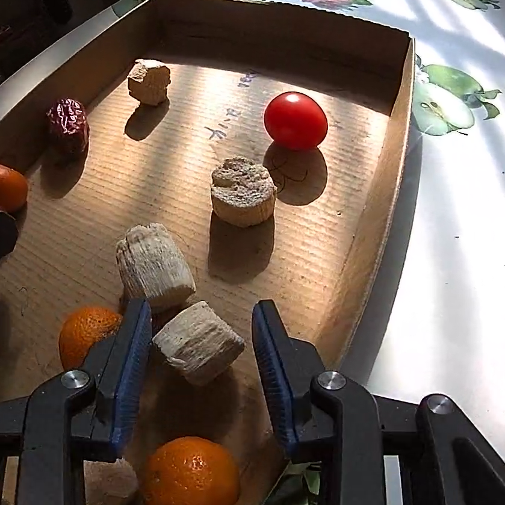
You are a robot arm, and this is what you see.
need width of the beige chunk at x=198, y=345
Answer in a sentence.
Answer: My estimate is 25 millimeters.
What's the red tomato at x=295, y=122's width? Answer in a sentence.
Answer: It measures about 32 millimeters.
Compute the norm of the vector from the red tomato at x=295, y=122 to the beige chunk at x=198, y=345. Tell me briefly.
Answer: Roughly 112 millimeters in a straight line.
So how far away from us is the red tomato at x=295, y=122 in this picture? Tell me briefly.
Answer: Estimated at 169 millimeters.
